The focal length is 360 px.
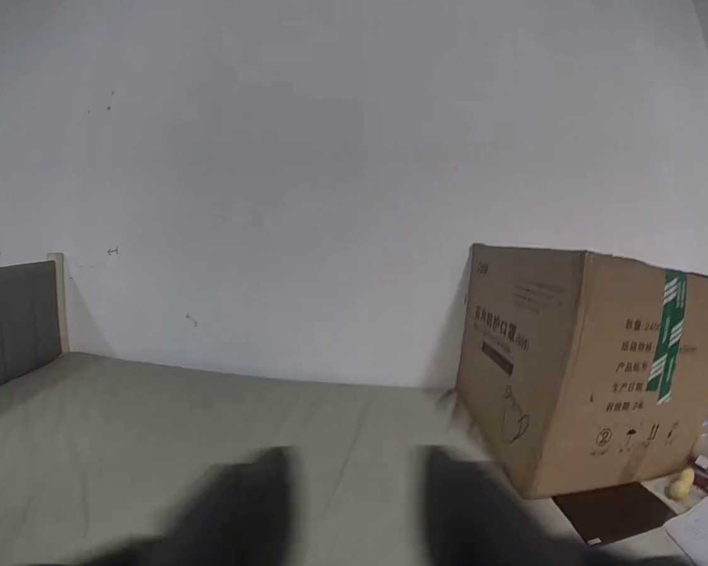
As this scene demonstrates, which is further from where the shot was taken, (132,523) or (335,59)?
(335,59)

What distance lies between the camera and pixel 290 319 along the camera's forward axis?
45.15 inches

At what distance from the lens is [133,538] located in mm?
382

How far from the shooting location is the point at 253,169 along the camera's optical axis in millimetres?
1090

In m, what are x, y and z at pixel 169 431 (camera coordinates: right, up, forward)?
(-0.434, -0.342, 0.716)

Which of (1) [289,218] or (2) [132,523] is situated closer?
(2) [132,523]

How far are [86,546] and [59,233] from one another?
1.215 meters

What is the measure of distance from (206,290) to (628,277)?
116.1 centimetres

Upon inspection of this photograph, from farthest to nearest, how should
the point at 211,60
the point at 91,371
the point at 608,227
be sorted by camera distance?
the point at 608,227
the point at 211,60
the point at 91,371

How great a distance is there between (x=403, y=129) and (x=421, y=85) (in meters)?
0.175

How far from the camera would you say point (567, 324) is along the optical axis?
559mm

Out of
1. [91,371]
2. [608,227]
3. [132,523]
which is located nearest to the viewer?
[132,523]

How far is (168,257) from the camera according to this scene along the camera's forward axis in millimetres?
1113

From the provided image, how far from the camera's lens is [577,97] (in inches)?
41.88

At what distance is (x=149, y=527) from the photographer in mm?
417

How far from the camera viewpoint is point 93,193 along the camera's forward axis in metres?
1.075

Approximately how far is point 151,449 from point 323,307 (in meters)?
0.674

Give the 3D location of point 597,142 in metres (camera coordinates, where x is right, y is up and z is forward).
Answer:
(0.918, 0.545, 1.087)

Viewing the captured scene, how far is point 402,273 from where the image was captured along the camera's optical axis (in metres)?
1.140

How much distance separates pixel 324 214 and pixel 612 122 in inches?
46.54

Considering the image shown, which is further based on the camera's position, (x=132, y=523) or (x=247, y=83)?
(x=247, y=83)

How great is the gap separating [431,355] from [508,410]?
17.39 inches

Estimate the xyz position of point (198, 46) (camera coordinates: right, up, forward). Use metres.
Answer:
(-0.549, 0.852, 1.026)
